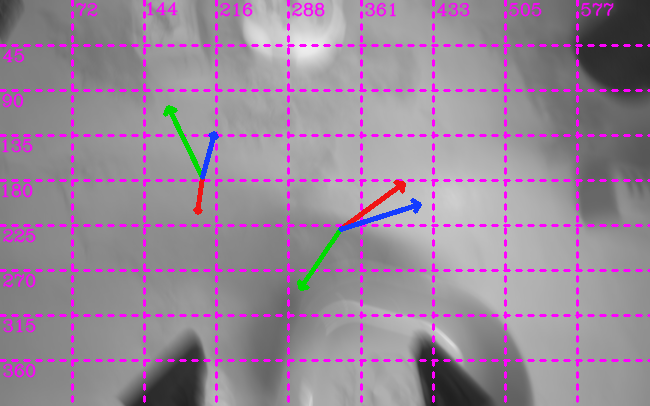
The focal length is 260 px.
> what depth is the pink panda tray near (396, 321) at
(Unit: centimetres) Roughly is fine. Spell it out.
Twenty centimetres.
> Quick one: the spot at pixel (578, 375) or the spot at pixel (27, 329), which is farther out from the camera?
The spot at pixel (578, 375).
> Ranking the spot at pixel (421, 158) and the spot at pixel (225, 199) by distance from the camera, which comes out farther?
The spot at pixel (421, 158).
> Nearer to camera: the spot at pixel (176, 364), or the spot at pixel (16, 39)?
The spot at pixel (176, 364).
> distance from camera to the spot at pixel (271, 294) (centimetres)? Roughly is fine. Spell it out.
Twenty-one centimetres.
